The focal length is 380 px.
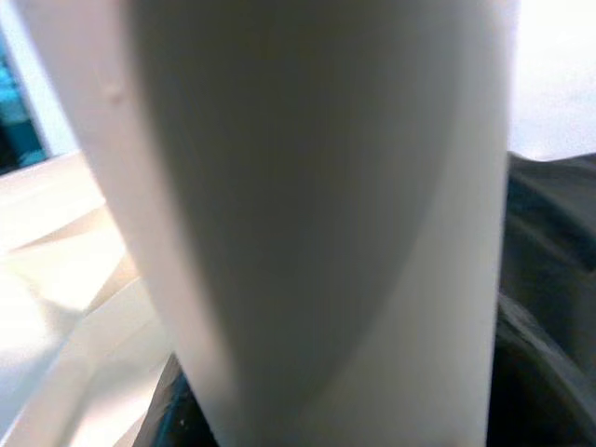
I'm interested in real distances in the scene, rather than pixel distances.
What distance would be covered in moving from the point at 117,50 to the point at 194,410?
5.6 centimetres

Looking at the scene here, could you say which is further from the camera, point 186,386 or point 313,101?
point 186,386

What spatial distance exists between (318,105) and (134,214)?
3.1 centimetres

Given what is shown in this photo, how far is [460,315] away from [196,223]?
0.044 meters

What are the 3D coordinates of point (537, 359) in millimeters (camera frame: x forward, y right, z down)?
(62, 40, 23)

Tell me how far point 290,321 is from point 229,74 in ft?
0.107

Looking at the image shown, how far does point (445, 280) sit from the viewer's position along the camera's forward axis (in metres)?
0.057

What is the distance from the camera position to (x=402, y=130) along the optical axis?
46 mm

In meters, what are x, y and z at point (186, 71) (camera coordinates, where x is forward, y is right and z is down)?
(0.041, -0.012, -0.016)

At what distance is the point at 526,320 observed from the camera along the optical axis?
6.9 centimetres

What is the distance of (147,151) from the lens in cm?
4.7

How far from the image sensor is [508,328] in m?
0.067

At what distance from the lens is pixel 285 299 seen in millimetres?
51

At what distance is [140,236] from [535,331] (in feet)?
0.226

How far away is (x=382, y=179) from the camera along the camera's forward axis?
0.047 m

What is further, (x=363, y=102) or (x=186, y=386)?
(x=186, y=386)

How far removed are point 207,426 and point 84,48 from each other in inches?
2.37

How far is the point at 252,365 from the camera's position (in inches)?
2.20

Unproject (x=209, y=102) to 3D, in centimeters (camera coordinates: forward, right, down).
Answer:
(4.2, -1.0, -1.3)

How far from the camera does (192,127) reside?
43mm
